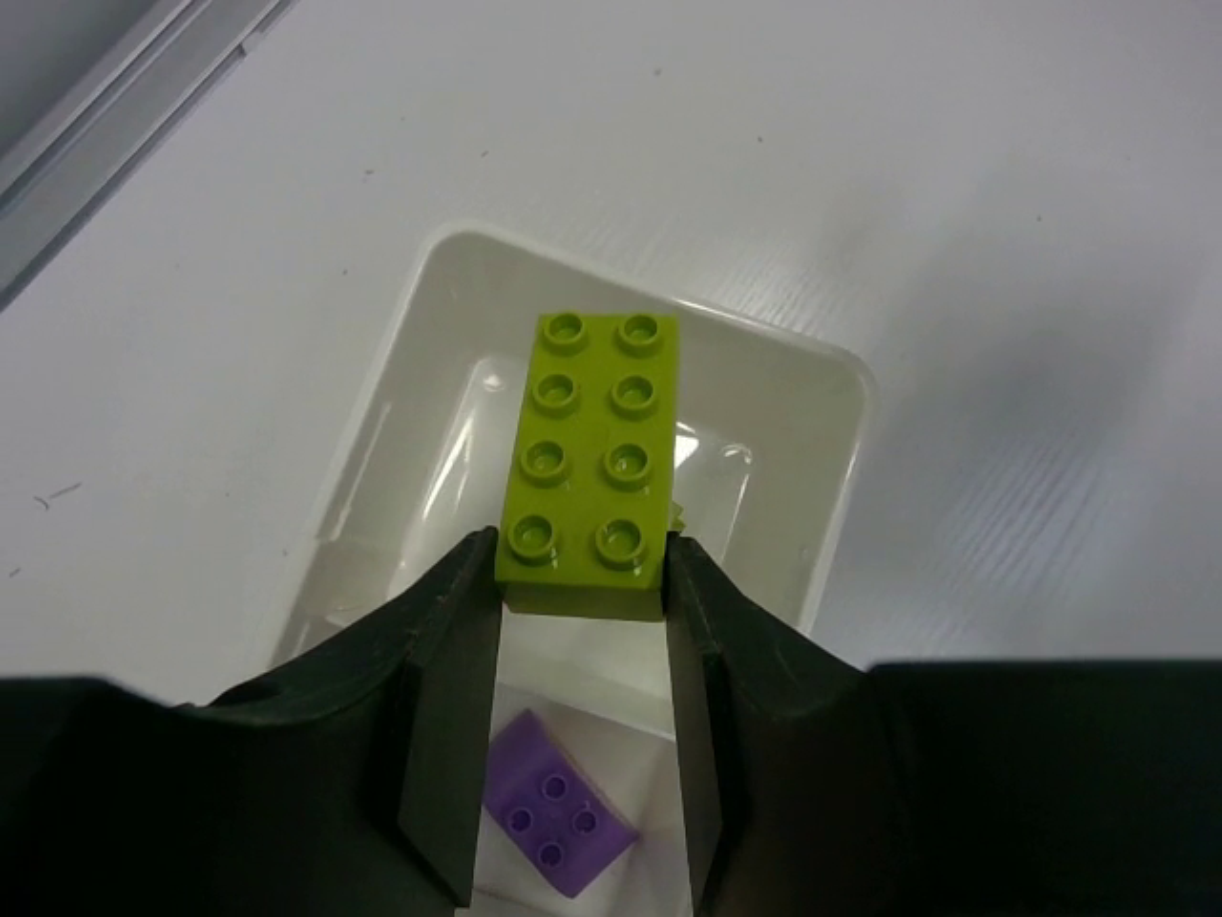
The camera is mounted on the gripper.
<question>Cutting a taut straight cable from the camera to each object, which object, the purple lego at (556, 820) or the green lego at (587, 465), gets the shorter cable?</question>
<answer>the green lego</answer>
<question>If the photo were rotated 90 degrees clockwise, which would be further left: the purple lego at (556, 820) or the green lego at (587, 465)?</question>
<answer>the purple lego</answer>
